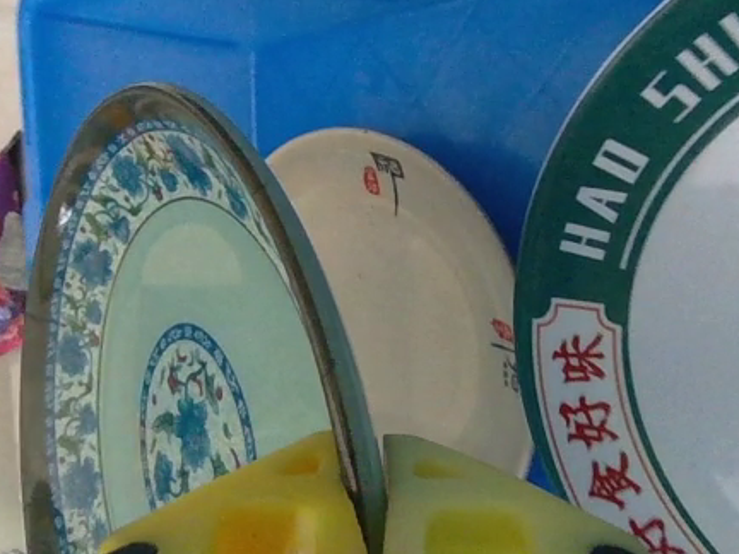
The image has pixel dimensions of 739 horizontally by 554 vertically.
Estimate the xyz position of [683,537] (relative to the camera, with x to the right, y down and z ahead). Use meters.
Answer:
(0.074, 0.061, 0.162)

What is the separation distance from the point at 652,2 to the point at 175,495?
167mm

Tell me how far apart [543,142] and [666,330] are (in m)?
0.064

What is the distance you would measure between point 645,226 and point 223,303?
0.100 m

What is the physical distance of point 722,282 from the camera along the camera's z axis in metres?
0.152

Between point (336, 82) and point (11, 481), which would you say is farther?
point (11, 481)

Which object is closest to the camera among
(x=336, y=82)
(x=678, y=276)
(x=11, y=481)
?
(x=678, y=276)

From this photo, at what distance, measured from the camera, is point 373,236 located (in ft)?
0.778

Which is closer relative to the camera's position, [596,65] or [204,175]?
[204,175]

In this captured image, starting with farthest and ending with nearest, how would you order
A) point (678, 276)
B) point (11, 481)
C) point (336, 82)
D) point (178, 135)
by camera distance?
point (11, 481) → point (336, 82) → point (678, 276) → point (178, 135)

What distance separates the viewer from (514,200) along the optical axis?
20.2 cm

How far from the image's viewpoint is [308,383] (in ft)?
0.379

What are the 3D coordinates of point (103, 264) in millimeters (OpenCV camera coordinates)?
(-66, -3, 165)

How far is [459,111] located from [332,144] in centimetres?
4.4

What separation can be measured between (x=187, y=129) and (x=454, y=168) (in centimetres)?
11.6

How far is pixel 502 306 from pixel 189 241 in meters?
0.098

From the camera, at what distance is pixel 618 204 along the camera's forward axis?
6.37 inches

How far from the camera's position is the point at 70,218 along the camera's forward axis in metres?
0.165

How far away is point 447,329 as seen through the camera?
8.65 inches

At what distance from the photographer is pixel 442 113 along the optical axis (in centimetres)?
21.7

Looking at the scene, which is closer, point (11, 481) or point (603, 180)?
point (603, 180)

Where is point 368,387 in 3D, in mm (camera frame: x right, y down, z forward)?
(0, 40, 248)

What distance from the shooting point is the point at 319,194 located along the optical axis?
9.69 inches
